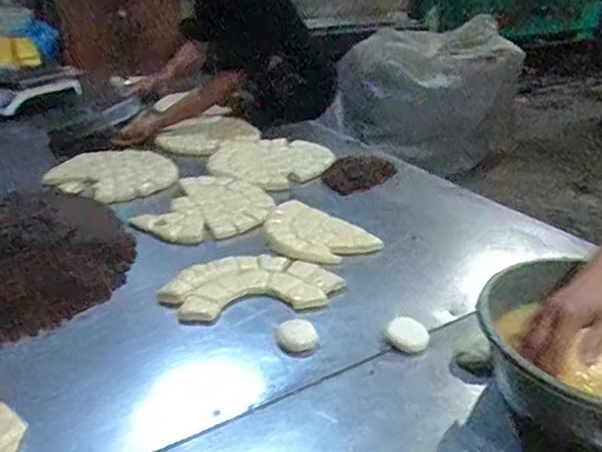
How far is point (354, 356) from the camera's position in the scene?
0.833m

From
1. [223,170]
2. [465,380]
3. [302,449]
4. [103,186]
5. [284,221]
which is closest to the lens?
[302,449]

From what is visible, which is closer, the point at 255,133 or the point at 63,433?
the point at 63,433

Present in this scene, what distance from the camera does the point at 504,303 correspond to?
32.17 inches

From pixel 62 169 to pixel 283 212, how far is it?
0.635m

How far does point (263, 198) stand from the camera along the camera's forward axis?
132.0 centimetres

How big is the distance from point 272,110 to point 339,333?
1.609 m

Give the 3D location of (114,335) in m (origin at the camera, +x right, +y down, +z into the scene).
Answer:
(-0.290, 0.171, 0.885)

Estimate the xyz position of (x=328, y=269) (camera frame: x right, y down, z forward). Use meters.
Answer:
(0.049, 0.079, 1.020)

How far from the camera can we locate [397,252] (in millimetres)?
1116

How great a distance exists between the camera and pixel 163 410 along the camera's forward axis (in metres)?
0.746

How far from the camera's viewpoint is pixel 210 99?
200.7cm

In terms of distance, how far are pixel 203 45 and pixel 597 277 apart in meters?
1.508

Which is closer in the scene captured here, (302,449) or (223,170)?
(302,449)

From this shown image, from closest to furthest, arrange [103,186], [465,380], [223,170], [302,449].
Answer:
[302,449]
[465,380]
[103,186]
[223,170]

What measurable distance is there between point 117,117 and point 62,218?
73.2cm

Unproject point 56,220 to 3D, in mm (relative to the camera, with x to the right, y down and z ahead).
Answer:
(-447, -10, 1038)

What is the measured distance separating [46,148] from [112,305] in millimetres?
1019

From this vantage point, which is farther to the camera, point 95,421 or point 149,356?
point 149,356

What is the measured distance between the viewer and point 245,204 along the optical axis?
1.283 metres

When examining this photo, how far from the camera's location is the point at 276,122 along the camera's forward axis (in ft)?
7.624

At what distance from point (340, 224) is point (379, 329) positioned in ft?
1.164

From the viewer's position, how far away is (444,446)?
0.684 metres
